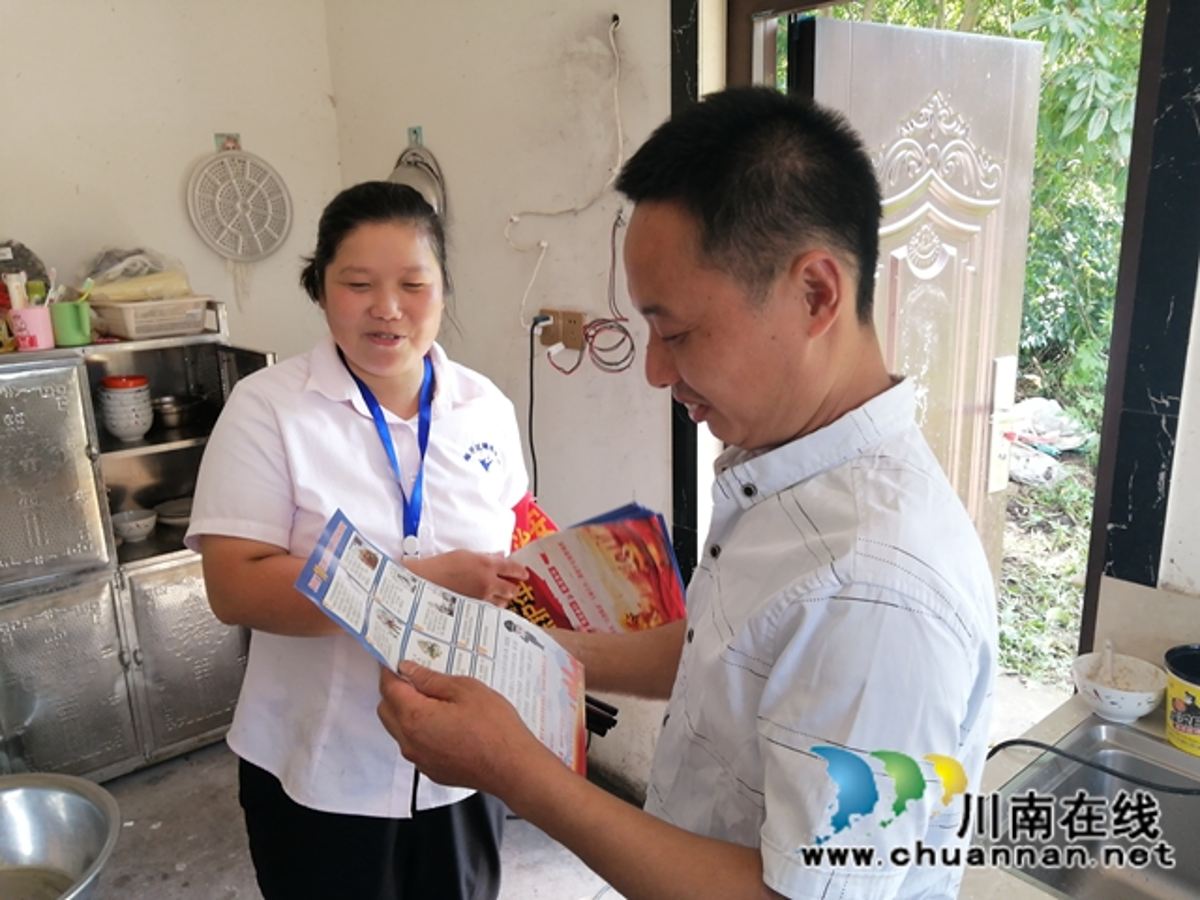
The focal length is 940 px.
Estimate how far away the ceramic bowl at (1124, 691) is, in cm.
135.7
